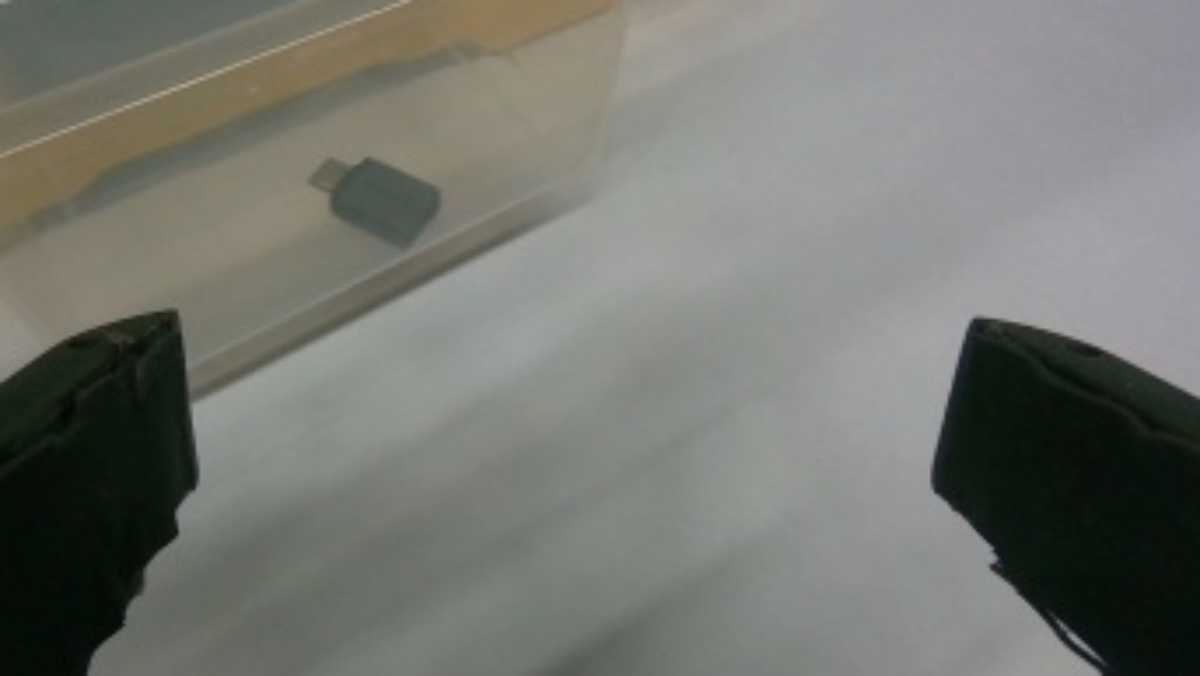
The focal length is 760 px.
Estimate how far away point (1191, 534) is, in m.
0.06
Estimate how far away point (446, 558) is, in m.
0.15
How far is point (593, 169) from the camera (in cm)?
20.1
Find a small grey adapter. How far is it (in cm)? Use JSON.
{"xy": [383, 201], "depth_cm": 14.9}
